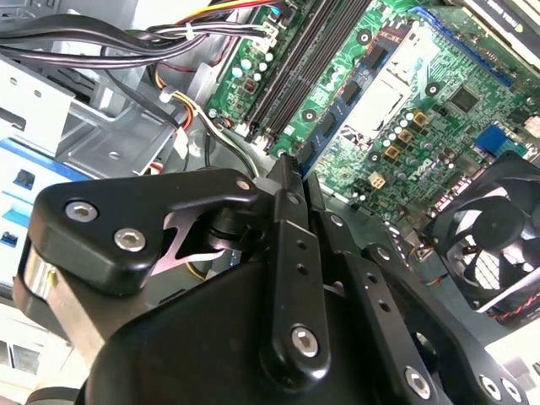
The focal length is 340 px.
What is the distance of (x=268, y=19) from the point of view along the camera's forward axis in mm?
246

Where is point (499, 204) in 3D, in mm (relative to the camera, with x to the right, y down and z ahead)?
(169, 4, 243)

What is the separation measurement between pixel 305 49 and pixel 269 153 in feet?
0.314

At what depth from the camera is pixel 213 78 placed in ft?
0.935

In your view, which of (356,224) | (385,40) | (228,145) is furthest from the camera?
(356,224)

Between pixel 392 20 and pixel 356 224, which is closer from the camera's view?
pixel 392 20

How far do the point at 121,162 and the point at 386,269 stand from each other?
147mm

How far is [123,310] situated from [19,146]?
12.8cm

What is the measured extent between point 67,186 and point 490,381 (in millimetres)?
112

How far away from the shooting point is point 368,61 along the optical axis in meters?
0.152

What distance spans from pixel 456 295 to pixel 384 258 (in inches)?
7.63

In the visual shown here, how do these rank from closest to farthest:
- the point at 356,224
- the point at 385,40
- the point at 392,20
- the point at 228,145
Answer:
1. the point at 385,40
2. the point at 392,20
3. the point at 228,145
4. the point at 356,224

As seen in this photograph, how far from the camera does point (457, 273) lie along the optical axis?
0.247 meters

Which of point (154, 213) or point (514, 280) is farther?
point (514, 280)

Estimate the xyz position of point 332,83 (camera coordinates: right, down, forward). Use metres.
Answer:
(0.053, -0.096, 0.277)

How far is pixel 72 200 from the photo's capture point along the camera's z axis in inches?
2.98

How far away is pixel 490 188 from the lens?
256mm

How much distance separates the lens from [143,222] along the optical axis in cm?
8.0

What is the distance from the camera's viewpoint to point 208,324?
0.067m

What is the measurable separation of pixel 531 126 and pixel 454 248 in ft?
0.393

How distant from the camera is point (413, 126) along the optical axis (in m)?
0.298

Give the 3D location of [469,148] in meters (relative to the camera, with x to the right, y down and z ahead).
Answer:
(0.186, -0.048, 0.307)

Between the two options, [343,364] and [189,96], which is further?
[189,96]
